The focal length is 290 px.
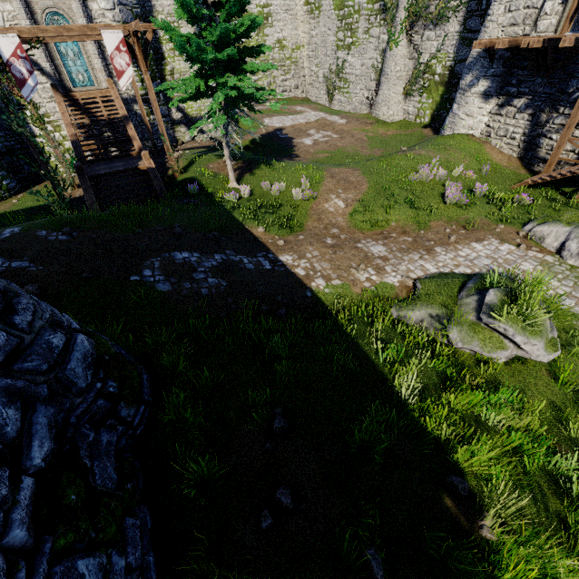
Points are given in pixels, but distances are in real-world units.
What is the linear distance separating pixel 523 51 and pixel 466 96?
317 cm

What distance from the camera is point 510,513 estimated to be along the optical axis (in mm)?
4349

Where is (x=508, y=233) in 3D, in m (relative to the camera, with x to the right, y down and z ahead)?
(9.54, -2.43, 12.61)

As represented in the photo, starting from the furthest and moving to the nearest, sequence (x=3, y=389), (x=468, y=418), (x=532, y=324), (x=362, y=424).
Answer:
(x=532, y=324) > (x=468, y=418) > (x=362, y=424) > (x=3, y=389)

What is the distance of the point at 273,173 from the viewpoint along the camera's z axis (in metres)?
17.6

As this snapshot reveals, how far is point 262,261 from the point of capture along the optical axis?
10.7 meters

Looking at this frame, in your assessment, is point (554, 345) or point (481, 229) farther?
point (481, 229)

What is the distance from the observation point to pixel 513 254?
11458 millimetres

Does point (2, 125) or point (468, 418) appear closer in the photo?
point (468, 418)

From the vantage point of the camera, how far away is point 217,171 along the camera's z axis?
59.5 ft

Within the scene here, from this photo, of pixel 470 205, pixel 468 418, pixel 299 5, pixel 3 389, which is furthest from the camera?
pixel 299 5

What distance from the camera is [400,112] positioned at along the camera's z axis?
2734 centimetres

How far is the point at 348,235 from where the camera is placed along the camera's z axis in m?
12.9

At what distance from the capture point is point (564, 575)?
3.80 m

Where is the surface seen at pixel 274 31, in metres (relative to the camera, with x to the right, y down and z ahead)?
(-1.68, -29.74, 33.43)

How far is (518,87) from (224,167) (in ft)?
60.7

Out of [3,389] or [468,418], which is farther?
[468,418]

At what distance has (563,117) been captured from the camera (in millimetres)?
15573

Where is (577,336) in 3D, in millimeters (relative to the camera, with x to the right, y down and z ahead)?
(8257, 1335, 8303)

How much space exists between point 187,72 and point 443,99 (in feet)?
70.2

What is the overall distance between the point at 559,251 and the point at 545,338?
6.23 metres

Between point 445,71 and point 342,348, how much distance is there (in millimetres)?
26938

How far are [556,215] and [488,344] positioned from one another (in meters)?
10.5
